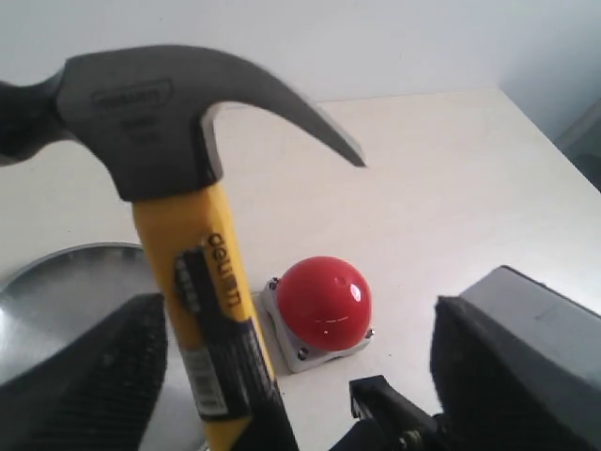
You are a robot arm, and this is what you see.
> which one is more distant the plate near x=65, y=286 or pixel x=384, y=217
Pixel x=384, y=217 is the farther one.
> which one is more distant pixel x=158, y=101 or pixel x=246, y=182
Pixel x=246, y=182 is the farther one.
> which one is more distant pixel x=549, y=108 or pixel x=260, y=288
Pixel x=549, y=108 is the farther one.
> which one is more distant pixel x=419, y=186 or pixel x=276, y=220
Pixel x=419, y=186 is the farther one.
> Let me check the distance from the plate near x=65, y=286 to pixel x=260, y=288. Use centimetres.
About 17.6 centimetres apart.
